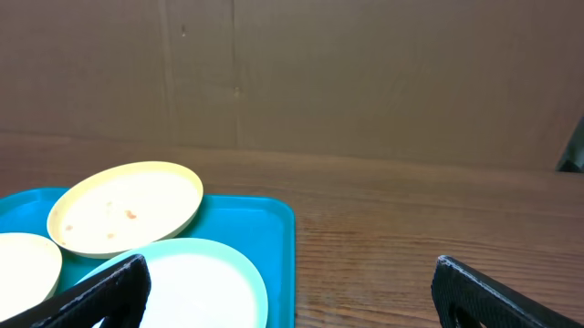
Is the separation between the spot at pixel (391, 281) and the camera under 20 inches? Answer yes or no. yes
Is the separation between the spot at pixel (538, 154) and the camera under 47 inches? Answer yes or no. yes
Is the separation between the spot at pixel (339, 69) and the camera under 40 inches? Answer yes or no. yes
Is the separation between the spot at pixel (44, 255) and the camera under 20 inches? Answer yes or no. yes
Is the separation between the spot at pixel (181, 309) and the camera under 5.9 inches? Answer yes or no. no
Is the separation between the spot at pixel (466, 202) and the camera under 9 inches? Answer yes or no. no
